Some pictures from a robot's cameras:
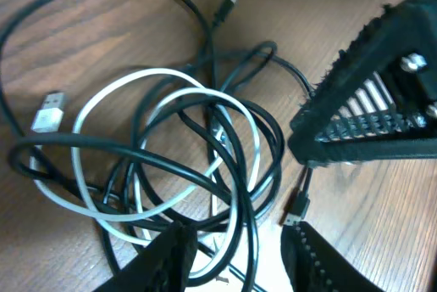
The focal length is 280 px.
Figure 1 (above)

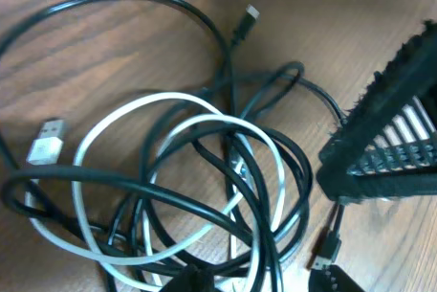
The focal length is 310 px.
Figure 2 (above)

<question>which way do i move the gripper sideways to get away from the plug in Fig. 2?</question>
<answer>Right</answer>
